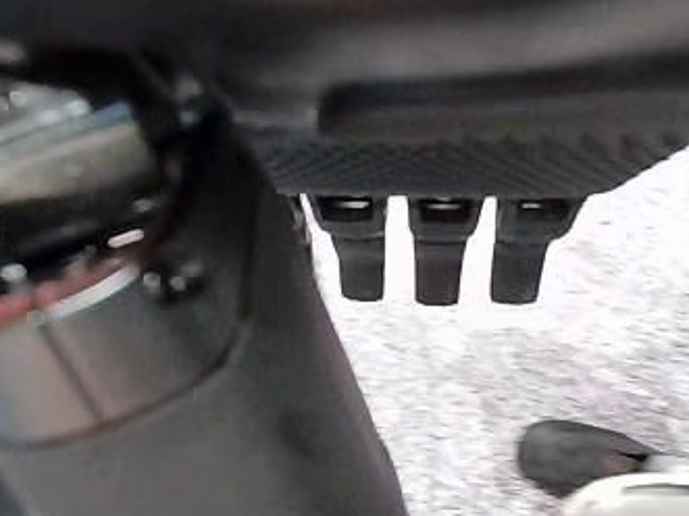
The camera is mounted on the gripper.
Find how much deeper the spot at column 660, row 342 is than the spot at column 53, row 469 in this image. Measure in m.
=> Roughly 0.482 meters.
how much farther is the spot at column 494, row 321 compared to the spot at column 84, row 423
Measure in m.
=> Depth difference is 0.540 meters.
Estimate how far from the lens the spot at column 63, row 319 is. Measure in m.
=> About 0.054 meters.
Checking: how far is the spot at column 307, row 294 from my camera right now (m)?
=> Approximately 0.069 meters.
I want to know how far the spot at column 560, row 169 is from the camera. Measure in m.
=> 0.077 meters or so.
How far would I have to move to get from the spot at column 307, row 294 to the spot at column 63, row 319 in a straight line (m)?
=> 0.024 meters or so.
